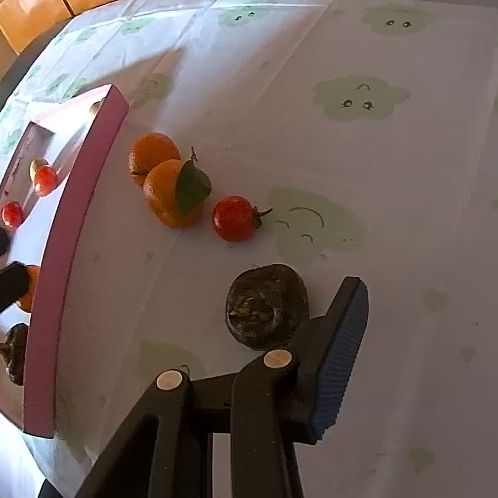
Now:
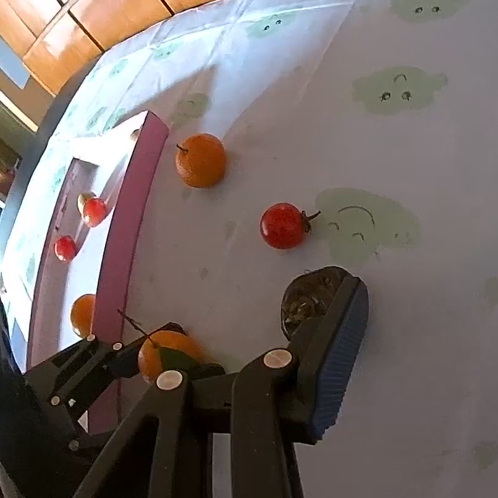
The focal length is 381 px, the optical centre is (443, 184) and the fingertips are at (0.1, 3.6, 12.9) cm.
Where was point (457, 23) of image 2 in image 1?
[425, 39]
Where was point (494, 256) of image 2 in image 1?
[436, 267]
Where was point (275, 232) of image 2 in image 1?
[226, 224]
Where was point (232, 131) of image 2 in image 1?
[190, 116]
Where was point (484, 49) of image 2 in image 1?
[447, 69]
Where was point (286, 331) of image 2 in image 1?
[230, 324]
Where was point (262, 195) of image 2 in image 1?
[216, 186]
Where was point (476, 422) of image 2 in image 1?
[410, 427]
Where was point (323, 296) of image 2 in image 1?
[269, 291]
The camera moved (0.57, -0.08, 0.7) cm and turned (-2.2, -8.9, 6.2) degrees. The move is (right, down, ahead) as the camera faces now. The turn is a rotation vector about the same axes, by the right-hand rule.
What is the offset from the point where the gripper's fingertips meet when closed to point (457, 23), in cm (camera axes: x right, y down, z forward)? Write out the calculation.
Match in image 1: (425, 39)
Lens distortion: too large to triangulate
Depth by eye ~ 27.1 cm
Right of the camera ~ 1.1 cm
Down from the camera ~ -12.2 cm
Offset = (right, down, depth) - fingertips = (1.1, -12.2, 27.1) - (0.1, 3.6, 12.9) = (1.0, -15.8, 14.2) cm
Would closing now pinch that exact spot? no
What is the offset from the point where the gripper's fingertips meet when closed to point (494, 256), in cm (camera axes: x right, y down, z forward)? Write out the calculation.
Match in image 1: (436, 267)
Lens distortion: too large to triangulate
Depth by eye ~ 18.3 cm
Right of the camera = (x - centre x) * depth / focal length = (494 - 443) * 18.3 / 381 = 2.4 cm
Down from the camera = (y - centre y) * depth / focal length = (256 - 184) * 18.3 / 381 = 3.5 cm
Offset = (right, down, depth) - fingertips = (2.4, 3.5, 18.3) - (0.1, 3.6, 12.9) = (2.3, -0.1, 5.4) cm
Would closing now pinch that exact spot? no
